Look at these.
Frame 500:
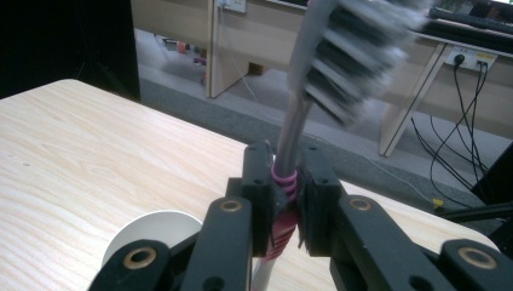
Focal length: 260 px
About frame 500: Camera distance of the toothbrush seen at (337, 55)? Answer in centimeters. 6.5
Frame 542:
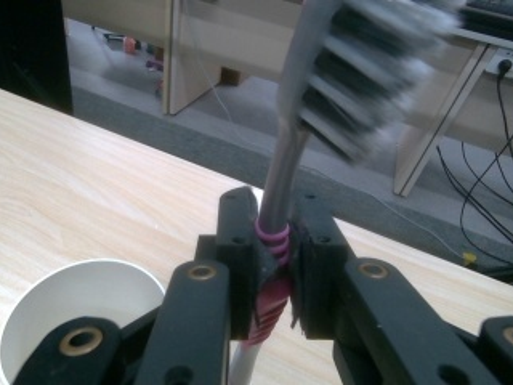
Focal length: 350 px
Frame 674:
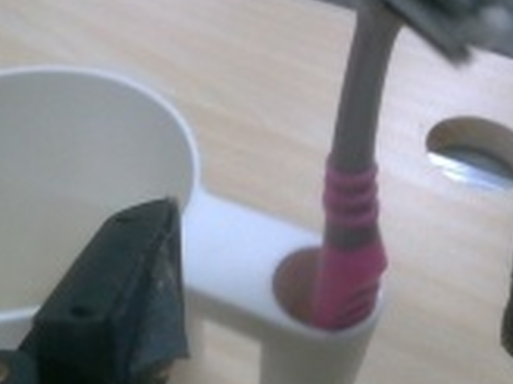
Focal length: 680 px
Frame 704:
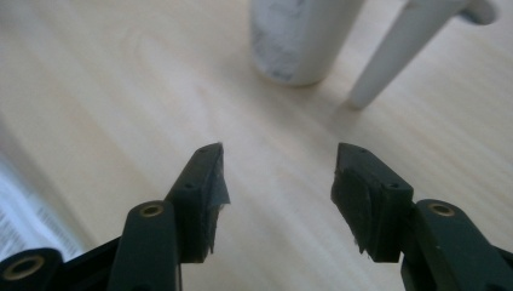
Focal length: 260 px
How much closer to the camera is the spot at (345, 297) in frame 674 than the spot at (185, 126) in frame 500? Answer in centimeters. 34.9
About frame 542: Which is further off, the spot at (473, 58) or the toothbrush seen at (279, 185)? spot at (473, 58)
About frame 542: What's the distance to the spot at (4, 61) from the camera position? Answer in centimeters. 116.3
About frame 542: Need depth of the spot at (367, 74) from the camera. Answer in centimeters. 6.6
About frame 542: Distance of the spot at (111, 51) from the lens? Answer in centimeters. 220.2
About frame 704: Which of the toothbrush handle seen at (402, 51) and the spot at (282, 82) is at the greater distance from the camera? spot at (282, 82)
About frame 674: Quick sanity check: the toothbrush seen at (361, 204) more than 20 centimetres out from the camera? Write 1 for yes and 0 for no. 0
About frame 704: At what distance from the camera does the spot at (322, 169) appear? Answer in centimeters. 18.0
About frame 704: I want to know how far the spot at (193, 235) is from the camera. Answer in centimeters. 6.6
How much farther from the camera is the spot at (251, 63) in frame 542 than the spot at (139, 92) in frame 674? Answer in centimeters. 130.0
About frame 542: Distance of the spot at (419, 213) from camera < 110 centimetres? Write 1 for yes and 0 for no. 0
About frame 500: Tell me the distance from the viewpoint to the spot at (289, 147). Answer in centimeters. 8.1
